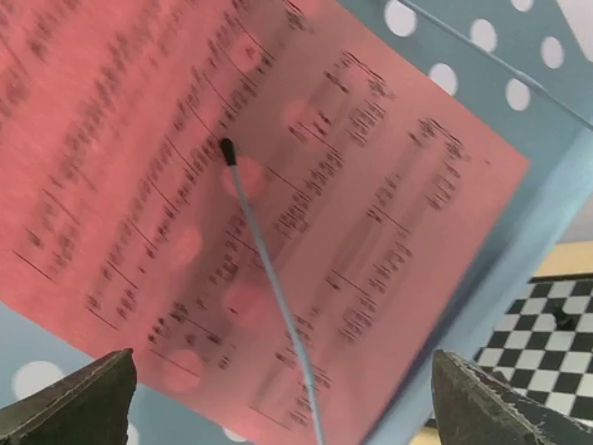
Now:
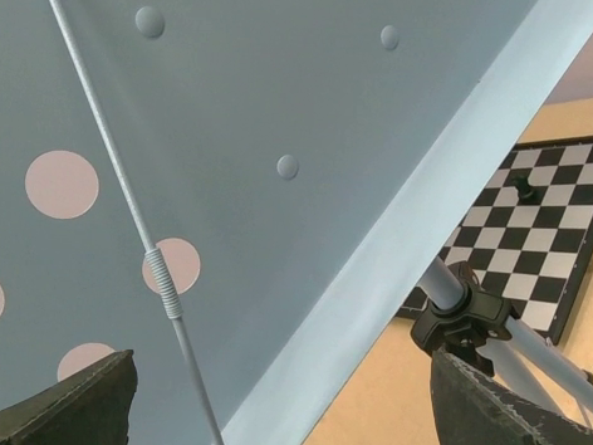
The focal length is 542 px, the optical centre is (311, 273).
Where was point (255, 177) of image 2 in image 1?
[352, 300]
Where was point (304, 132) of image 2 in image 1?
[384, 272]
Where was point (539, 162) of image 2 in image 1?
[573, 293]
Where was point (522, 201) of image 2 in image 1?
[558, 327]
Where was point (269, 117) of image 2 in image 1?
[363, 262]
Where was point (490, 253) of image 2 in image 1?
[530, 373]
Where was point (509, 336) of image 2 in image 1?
hidden
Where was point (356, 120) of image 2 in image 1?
[417, 264]
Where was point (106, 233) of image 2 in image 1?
[262, 331]
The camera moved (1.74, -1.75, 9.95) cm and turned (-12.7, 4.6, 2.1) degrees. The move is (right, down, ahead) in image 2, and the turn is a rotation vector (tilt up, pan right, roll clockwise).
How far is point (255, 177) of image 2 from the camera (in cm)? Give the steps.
In image 1: (352, 300)
Lens distortion: small
With the camera's turn undone = (352, 300) rotated by (12.7, -4.6, -2.1) degrees = (307, 178)
Shift in x = 307 − 255 = 52 px
Pixels from centre = 307 − 311 = -4 px
Depth = (focal length × move right − pixels from centre × move ahead) / shift = (542 × 1.74 − (-4) × 9.95) / 52 = (943.08 − (-39.8)) / 52 = 982.88 / 52 = 18.9 cm
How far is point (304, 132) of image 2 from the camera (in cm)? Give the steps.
In image 1: (384, 272)
Lens distortion: small
With the camera's turn undone = (384, 272) rotated by (12.7, -4.6, -2.1) degrees = (339, 148)
Shift in x = 339 − 304 = 35 px
Pixels from centre = 339 − 311 = 28 px
Depth = (focal length × move right − pixels from centre × move ahead) / shift = (542 × 1.74 − 28 × 9.95) / 35 = (943.08 − 278.6) / 35 = 664.48 / 35 = 19.0 cm
